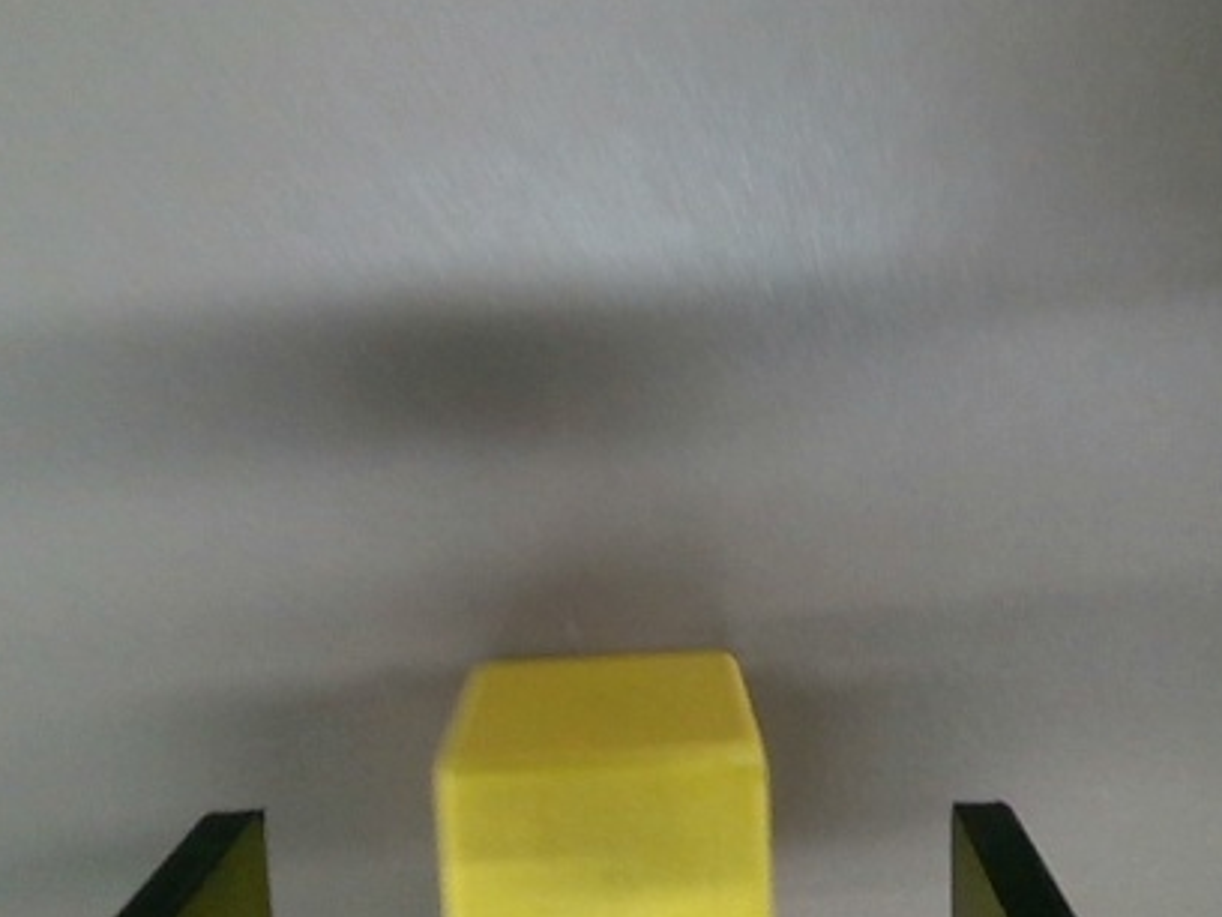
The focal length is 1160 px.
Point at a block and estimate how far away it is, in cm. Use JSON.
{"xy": [606, 852], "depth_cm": 17.3}
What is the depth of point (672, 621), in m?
0.219
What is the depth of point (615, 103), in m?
0.208
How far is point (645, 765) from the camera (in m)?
0.173
